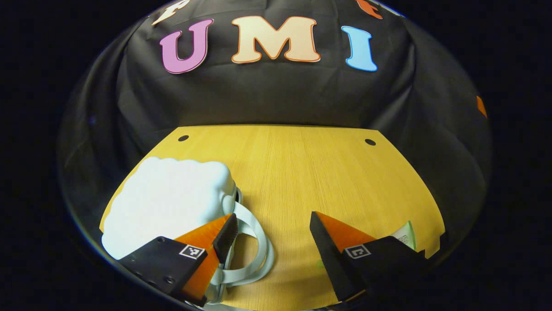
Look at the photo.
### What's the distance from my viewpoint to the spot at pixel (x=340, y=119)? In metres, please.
Estimated at 0.606 m.

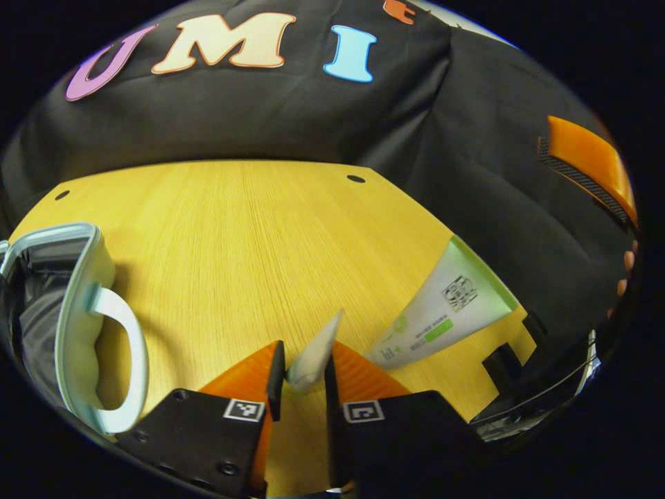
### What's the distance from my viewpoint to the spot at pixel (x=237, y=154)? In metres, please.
Estimated at 0.506 m.

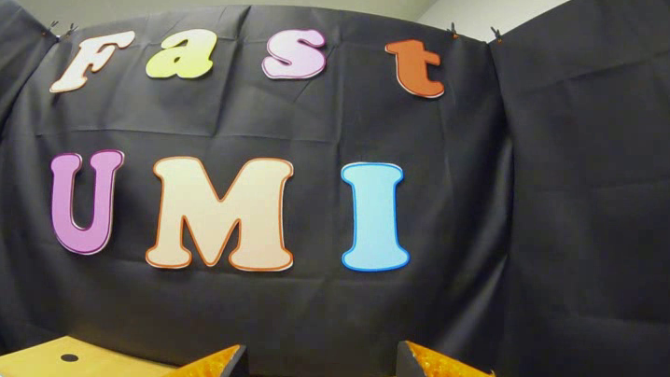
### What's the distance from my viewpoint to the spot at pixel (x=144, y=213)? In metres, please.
Estimated at 0.623 m.

